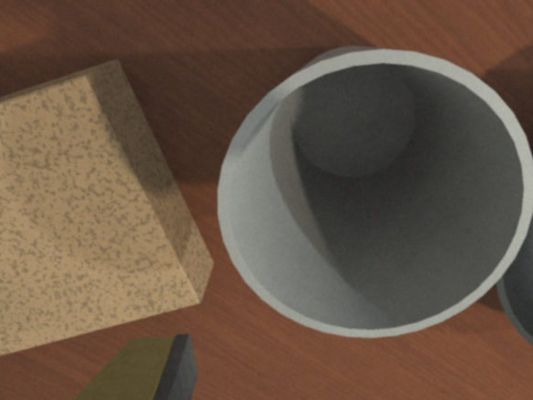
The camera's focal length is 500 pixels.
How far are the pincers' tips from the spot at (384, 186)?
13.3 centimeters
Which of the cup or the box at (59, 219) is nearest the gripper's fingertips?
the cup
